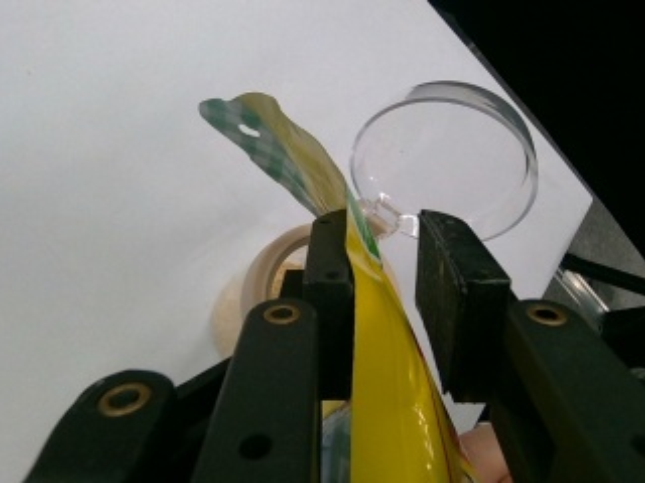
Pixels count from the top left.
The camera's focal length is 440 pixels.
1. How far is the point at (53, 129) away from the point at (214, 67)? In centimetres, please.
Straight-line distance, the point at (53, 129) to the point at (214, 67): 12 centimetres.
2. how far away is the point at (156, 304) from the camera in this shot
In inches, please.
The z-distance from the camera to the point at (156, 304) is 10 inches.
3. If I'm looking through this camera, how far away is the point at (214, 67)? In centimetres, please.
Measured from the camera, the point at (214, 67) is 32 centimetres away.
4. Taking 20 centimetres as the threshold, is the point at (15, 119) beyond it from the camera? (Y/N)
Y
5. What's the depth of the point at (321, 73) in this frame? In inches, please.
In this image, the depth of the point at (321, 73) is roughly 14 inches.
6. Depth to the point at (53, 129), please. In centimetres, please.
The estimated depth of the point at (53, 129) from the camera is 27 centimetres.
